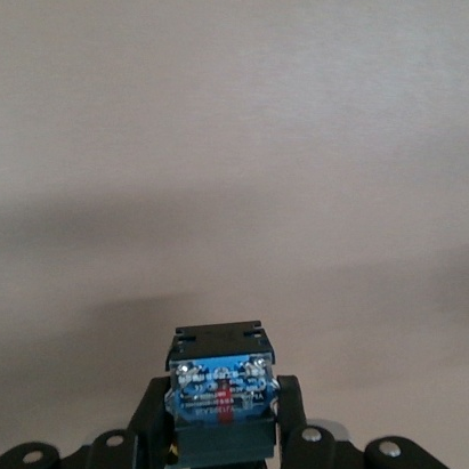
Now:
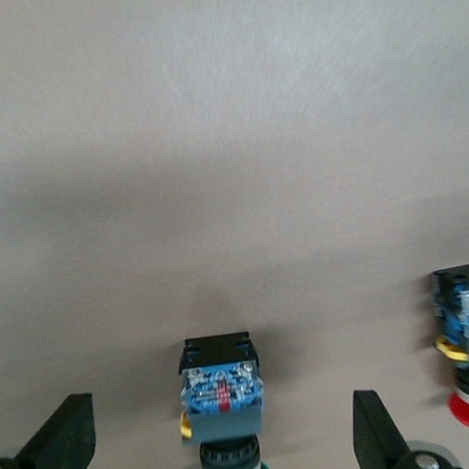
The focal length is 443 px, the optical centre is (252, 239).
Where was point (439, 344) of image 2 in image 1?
out of view
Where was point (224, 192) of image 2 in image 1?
[344, 150]
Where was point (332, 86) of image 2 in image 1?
[439, 75]
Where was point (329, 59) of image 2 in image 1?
[439, 54]
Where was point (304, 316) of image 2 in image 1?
[393, 262]
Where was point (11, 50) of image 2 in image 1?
[202, 20]
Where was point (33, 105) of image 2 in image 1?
[210, 64]
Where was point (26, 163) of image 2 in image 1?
[196, 109]
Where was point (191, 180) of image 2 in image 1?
[320, 137]
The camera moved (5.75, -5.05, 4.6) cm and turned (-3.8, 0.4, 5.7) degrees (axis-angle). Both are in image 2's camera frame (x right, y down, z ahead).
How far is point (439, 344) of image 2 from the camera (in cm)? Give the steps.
In image 1: out of view, so can't triangulate
Depth by eye ≈ 21.8 cm
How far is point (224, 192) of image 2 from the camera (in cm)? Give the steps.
In image 1: (344, 150)
Lens distortion: small
Without the rotation = (344, 150) rotated by (3.8, -0.4, -5.7) degrees = (331, 110)
Shift in x = 331 - 224 = 107 px
Pixels from centre = 331 - 252 = 79 px
Depth = (focal length * move right - pixels from centre * move ahead) / shift = (443 * 5.75 - 79 * 4.6) / 107 = (2547.25 - 363.4) / 107 = 2183.85 / 107 = 20.4 cm
